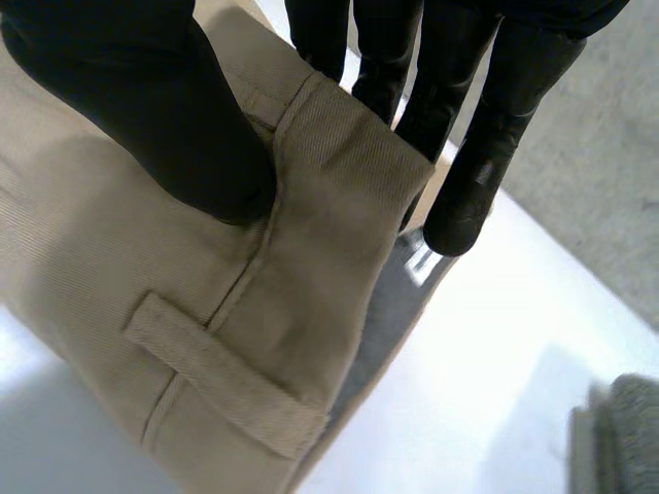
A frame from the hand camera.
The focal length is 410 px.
depth of point x=526, y=237 -> 508 mm
Which is the more distant of point x=642, y=237 and point x=439, y=336? -> point x=642, y=237
Camera distance of point x=511, y=289? -> 376 mm
Of point x=471, y=305 and point x=519, y=202, which sits deeper in the scene? -> point x=519, y=202
Let me know the depth of point x=423, y=368. -> 241 mm
